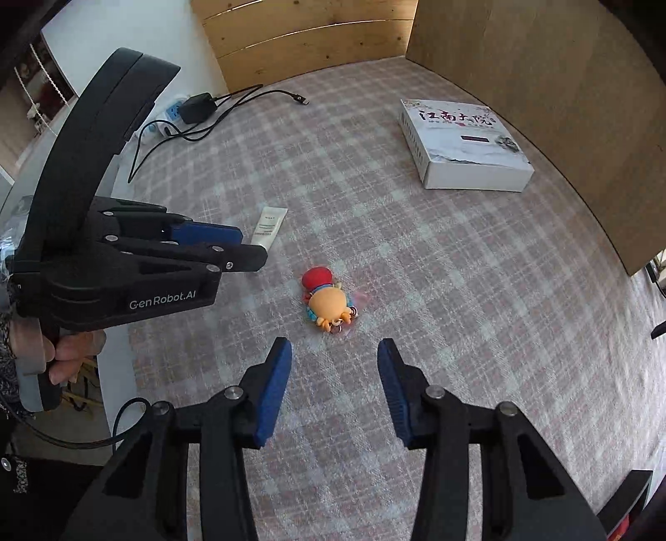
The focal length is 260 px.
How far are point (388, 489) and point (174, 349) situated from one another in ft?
0.672

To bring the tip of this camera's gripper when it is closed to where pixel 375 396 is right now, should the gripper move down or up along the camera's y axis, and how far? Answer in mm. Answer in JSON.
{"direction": "down", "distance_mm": 44}

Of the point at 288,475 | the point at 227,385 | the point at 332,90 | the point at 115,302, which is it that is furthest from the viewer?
the point at 332,90

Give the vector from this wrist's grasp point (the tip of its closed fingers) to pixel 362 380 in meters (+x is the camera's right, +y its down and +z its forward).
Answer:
(0.019, 0.034, 0.036)

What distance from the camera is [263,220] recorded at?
0.223 meters

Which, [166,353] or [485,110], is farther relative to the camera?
[485,110]

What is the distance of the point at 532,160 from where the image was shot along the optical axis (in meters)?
0.226

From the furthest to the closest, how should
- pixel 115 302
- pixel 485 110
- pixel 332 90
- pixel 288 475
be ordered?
pixel 332 90, pixel 485 110, pixel 288 475, pixel 115 302

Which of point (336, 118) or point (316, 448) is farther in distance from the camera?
point (336, 118)

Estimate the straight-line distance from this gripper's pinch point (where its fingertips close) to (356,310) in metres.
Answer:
0.055

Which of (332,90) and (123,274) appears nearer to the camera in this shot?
(123,274)

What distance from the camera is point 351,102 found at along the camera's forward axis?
0.292m

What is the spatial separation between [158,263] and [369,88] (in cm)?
37.7

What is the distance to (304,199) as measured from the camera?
0.229 meters

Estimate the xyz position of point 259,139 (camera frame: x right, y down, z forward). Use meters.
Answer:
(-0.093, -0.173, 0.279)

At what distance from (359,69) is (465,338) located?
0.453 metres

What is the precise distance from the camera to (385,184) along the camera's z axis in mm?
226

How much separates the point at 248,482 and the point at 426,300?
0.644 ft

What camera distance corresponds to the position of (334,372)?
170 mm

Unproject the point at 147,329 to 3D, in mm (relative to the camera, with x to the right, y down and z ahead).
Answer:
(-181, 50, 198)

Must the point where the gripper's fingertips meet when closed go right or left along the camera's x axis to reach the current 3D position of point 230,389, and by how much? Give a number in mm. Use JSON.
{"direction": "left", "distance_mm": 36}

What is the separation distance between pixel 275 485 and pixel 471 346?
0.178 metres

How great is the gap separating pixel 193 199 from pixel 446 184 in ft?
0.876

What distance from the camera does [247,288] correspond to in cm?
20.1

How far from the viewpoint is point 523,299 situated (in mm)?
170

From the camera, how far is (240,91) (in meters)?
0.303

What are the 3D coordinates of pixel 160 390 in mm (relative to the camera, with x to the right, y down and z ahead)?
(-155, 100, 174)
